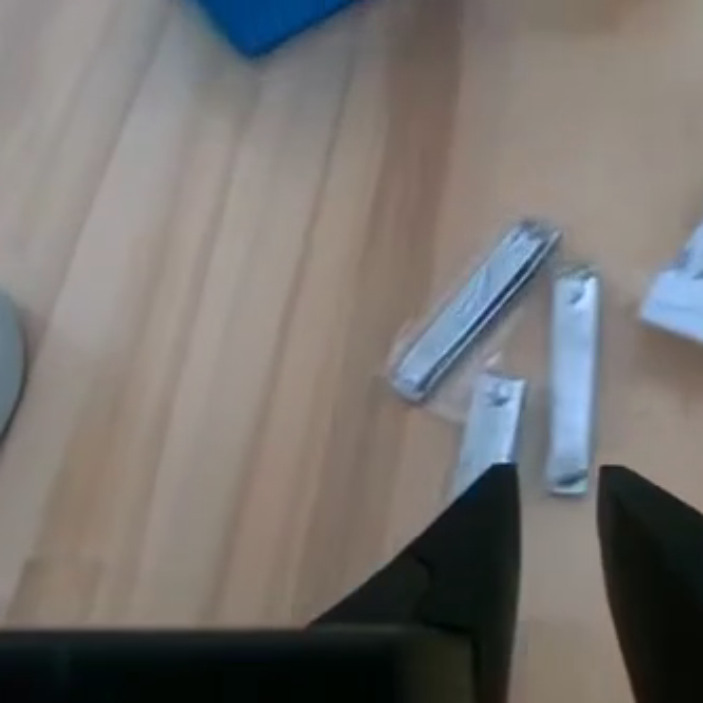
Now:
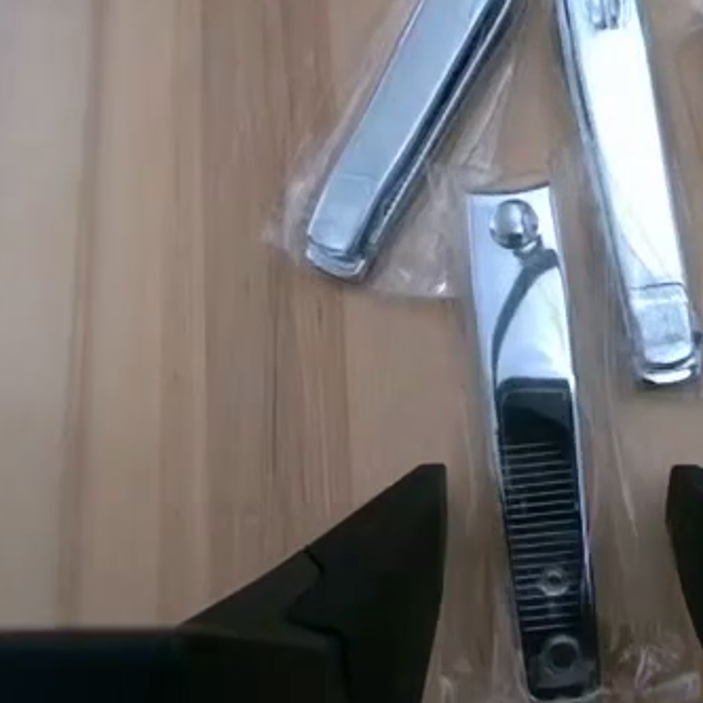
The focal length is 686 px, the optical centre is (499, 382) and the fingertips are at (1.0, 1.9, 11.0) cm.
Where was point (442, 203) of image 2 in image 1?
[470, 371]
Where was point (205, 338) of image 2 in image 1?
[332, 417]
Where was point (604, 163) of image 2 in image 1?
[556, 374]
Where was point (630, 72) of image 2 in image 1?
[582, 330]
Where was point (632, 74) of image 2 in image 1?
[582, 331]
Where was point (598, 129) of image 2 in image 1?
[557, 356]
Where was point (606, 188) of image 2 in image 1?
[554, 388]
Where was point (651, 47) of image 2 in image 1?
[599, 317]
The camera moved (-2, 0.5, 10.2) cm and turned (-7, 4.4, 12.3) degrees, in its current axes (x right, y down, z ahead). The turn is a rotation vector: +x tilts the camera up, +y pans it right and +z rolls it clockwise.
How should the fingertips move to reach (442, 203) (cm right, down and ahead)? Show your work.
In image 1: (470, 371)
Lens distortion: small
Without the rotation = (470, 371) rotated by (7, -4.4, -12.3) degrees = (406, 299)
Shift in y = 299 - 203 = 96 px
Pixels from centre = 299 - 382 = -83 px
Depth = (focal length * move down - pixels from centre * move ahead) / shift = (686 * 0.5 - (-83) * 10.2) / 96 = (343 - (-846.6)) / 96 = 1189.6 / 96 = 12.4 cm
Right of the camera = (x - centre x) * depth / focal length = (442 - 499) * 12.4 / 686 = -1.0 cm
Down from the camera = (y - centre y) * depth / focal length = (203 - 382) * 12.4 / 686 = -3.2 cm
Offset = (right, down, depth) - fingertips = (-1.0, -3.2, 12.4) - (1.0, 1.9, 11.0) = (-2.0, -5.1, 1.4) cm
Would closing now pinch that exact spot? no
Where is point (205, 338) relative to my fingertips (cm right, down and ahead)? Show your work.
In image 1: (332, 417)
Lens distortion: small
Without the rotation = (332, 417) rotated by (7, -4.4, -12.3) degrees = (278, 375)
Shift in x = 278 - 205 = 73 px
Pixels from centre = 278 - 499 = -221 px
Depth = (focal length * move right - pixels from centre * move ahead) / shift = (686 * (-2) - (-221) * 10.2) / 73 = (-1372 - (-2254.2)) / 73 = 882.2 / 73 = 12.1 cm
Right of the camera = (x - centre x) * depth / focal length = (205 - 499) * 12.1 / 686 = -5.2 cm
Down from the camera = (y - centre y) * depth / focal length = (338 - 382) * 12.1 / 686 = -0.8 cm
Offset = (right, down, depth) - fingertips = (-5.2, -0.8, 12.1) - (1.0, 1.9, 11.0) = (-6.2, -2.7, 1.1) cm
Would closing now pinch that exact spot? no
